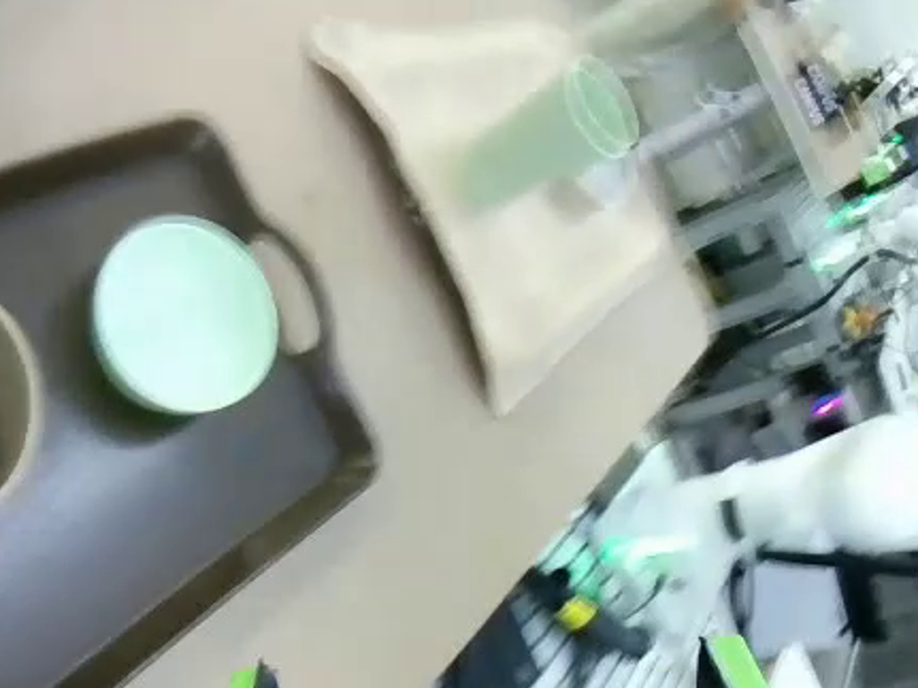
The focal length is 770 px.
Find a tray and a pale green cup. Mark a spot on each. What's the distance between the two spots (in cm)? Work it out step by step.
Tray: at (141, 514), depth ~ 40.2 cm
Pale green cup: at (578, 122), depth ~ 58.7 cm
Difference in the image plane ~ 38.9 cm
Depth difference = 58.7 - 40.2 = 18.5 cm
Straight-line distance = sqrt(difference in the image plane**2 + depth difference**2) = sqrt(38.9**2 + 18.5**2) = 43.1 cm
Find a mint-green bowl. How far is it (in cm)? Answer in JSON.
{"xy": [184, 312], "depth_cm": 40.0}
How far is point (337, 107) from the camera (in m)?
0.608
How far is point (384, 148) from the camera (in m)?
0.643
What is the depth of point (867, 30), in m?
4.499
